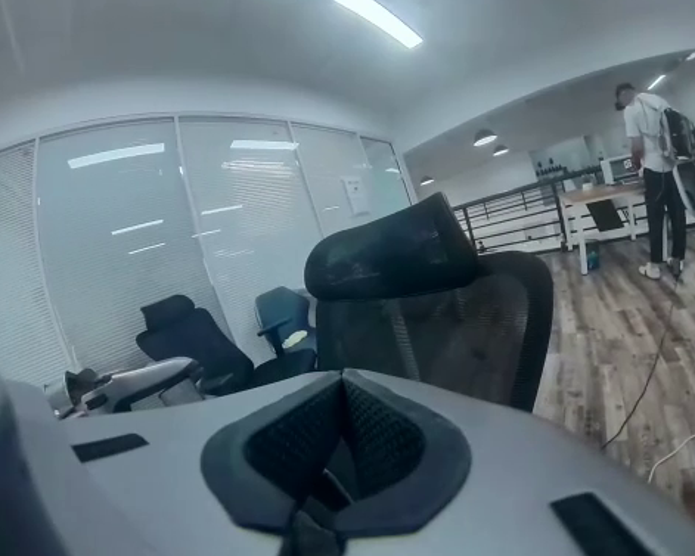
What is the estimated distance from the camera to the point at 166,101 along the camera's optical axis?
4.011 feet

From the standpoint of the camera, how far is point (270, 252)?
6.015 ft

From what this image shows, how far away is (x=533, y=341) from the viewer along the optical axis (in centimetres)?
26.1

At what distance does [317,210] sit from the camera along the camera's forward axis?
2.218m

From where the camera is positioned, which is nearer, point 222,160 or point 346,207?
point 222,160

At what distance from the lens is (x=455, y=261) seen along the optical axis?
0.325 meters

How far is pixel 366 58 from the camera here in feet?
6.694

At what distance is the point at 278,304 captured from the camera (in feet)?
5.544

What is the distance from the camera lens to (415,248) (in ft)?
1.224

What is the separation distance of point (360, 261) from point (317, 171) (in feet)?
7.087

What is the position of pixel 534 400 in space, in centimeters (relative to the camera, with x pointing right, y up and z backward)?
(25.9, -17.6, -23.8)

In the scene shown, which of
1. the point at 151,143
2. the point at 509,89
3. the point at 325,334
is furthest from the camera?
the point at 509,89

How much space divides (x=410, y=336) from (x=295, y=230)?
5.923 feet

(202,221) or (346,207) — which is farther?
(346,207)

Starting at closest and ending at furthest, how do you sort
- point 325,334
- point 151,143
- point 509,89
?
1. point 325,334
2. point 151,143
3. point 509,89

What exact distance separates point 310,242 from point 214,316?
1.081 m

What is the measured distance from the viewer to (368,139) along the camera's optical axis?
9.726ft

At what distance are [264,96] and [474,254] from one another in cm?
266.8

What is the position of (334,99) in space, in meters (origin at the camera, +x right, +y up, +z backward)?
(-0.186, 2.472, -2.541)

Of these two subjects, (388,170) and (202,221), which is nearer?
(202,221)

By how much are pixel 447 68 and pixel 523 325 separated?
3.860 meters

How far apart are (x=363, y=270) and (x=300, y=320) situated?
4.627 ft

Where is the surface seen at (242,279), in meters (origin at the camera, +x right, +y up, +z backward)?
(-0.820, -0.019, -1.655)
